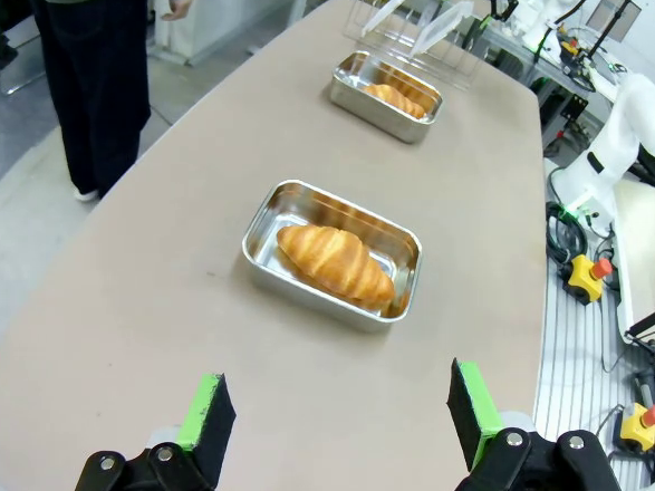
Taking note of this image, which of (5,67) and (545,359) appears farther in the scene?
(5,67)

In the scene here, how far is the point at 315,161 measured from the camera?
57.2 centimetres

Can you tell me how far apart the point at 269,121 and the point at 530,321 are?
0.488 m

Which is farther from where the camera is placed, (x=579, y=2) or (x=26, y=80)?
(x=26, y=80)

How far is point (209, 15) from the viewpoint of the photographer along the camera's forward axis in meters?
1.980

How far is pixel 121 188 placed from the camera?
1.502ft

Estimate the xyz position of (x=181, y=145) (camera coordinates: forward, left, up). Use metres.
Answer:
(0.522, 0.201, 0.138)

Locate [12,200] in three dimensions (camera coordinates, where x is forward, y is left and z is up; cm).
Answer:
(127.6, 126.7, 19.4)

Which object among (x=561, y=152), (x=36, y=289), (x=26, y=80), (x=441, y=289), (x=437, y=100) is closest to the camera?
(x=36, y=289)

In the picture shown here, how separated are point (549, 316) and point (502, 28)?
1.641 metres

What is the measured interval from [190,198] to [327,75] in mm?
381

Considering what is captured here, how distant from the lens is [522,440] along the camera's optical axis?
8.9cm

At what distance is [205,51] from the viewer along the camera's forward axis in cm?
215.8

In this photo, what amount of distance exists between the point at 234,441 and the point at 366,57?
62.9 cm

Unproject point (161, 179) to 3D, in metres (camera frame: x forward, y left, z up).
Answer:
(0.483, 0.212, 0.086)

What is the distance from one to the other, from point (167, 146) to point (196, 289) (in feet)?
0.719

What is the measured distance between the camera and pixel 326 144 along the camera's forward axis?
59.8cm

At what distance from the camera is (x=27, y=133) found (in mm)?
1452

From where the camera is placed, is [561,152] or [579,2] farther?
[561,152]

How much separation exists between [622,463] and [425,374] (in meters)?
0.587

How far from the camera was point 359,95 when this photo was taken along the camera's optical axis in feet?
2.020

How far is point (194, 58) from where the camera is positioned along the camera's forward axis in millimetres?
2085

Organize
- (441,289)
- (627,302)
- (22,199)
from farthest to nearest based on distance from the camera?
(22,199) > (627,302) > (441,289)
